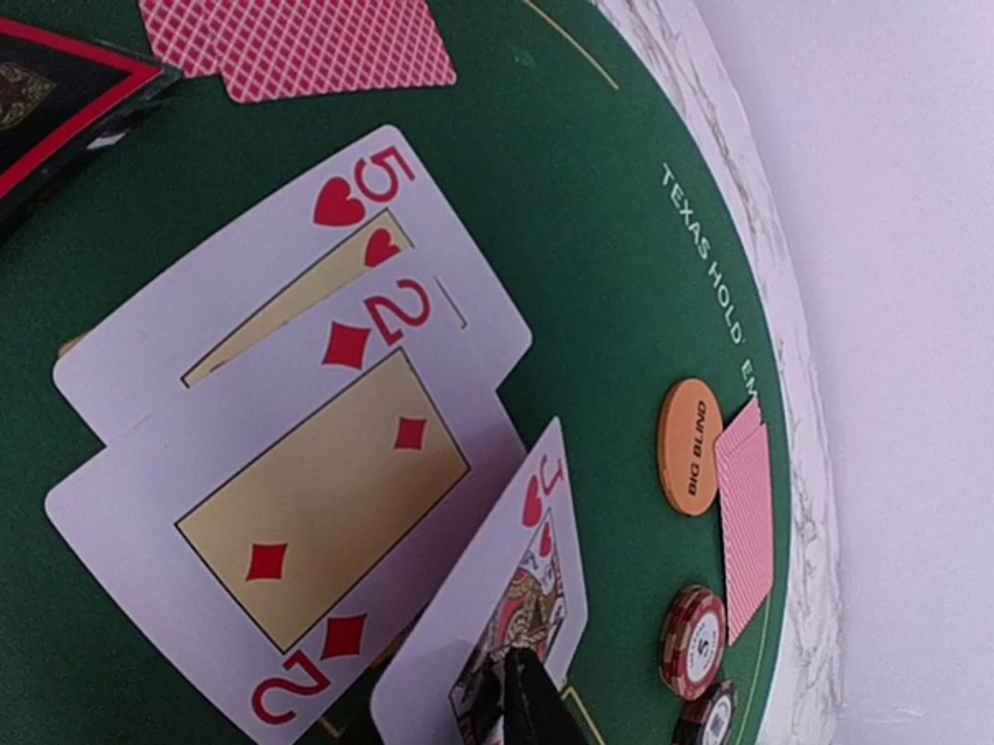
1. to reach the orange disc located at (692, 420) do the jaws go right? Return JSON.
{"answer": true}
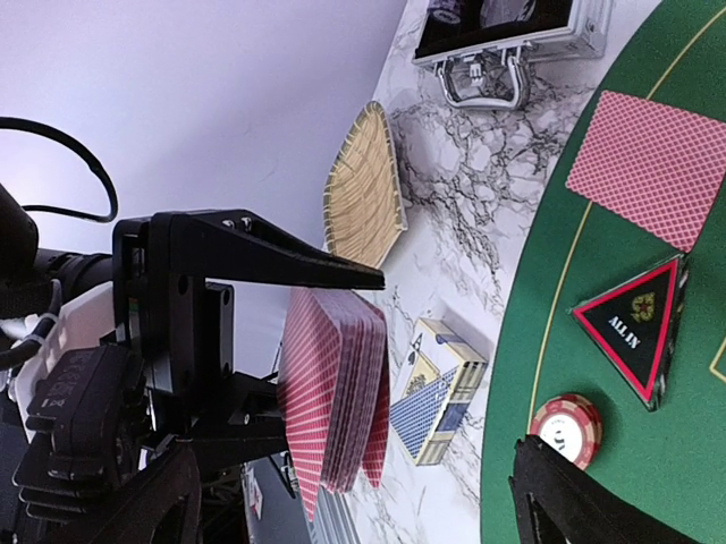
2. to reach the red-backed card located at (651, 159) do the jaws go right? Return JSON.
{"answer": true}
